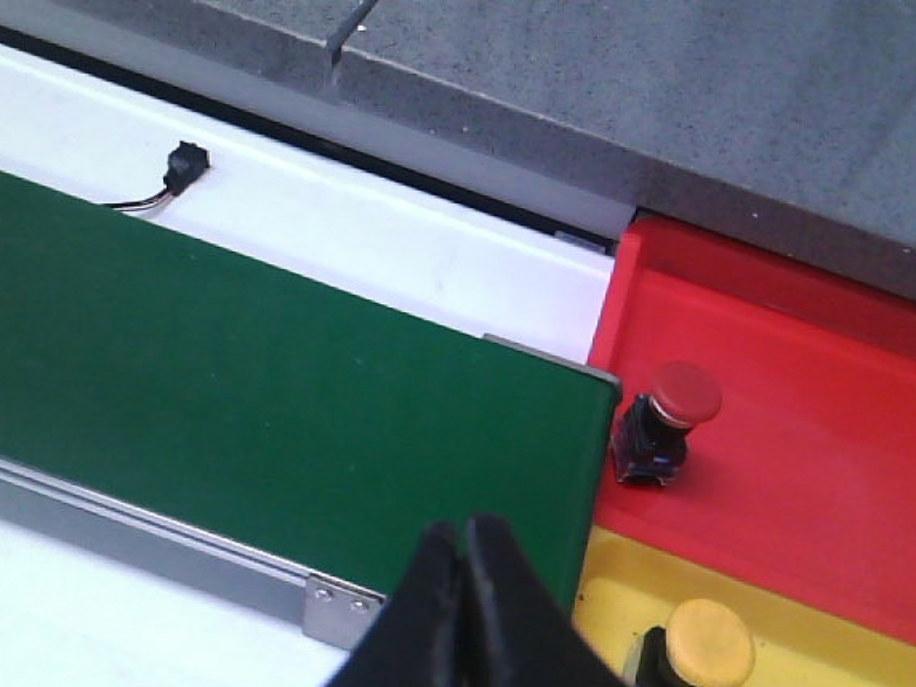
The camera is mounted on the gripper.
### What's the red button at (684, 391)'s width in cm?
3.5

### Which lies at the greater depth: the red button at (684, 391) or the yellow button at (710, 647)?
red button

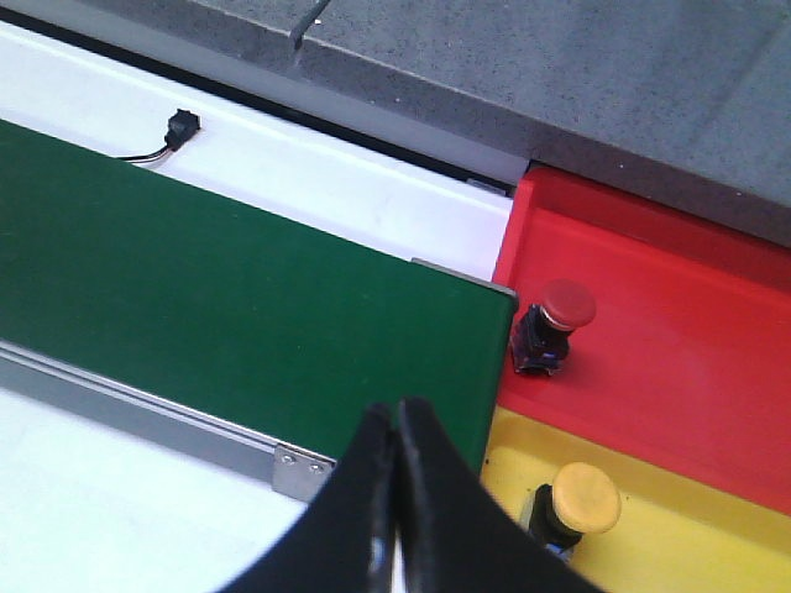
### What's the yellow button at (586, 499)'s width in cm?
3.7

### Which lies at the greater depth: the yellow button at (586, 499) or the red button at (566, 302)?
red button

